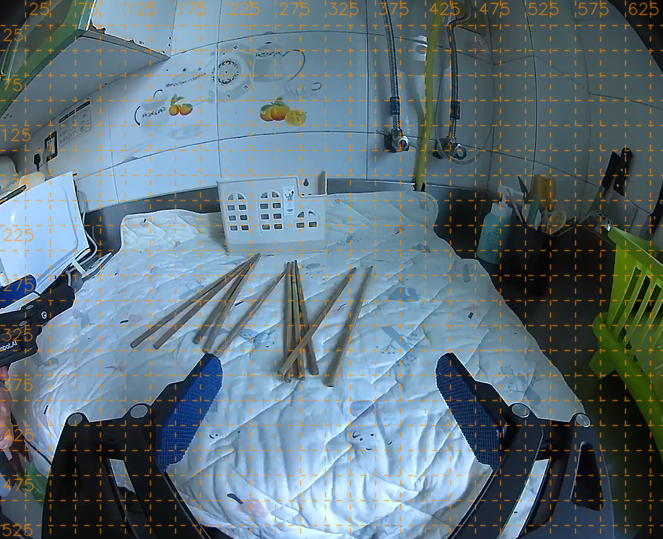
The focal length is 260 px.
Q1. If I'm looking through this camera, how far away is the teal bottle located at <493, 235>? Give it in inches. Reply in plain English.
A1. Roughly 18 inches.

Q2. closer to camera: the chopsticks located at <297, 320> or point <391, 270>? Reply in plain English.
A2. The nearer one is the chopsticks located at <297, 320>.

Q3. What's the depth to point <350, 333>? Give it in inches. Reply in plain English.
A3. I'd estimate 11 inches.

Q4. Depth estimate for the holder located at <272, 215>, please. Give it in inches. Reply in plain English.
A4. The depth is 18 inches.

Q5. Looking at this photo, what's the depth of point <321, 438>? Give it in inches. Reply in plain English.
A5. Point <321, 438> sits about 7 inches away.

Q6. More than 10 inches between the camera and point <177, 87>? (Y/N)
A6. Y

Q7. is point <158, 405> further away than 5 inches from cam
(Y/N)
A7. N

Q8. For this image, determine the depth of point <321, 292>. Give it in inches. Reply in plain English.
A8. Around 14 inches.

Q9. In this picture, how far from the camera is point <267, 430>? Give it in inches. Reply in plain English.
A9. Somewhere near 7 inches.

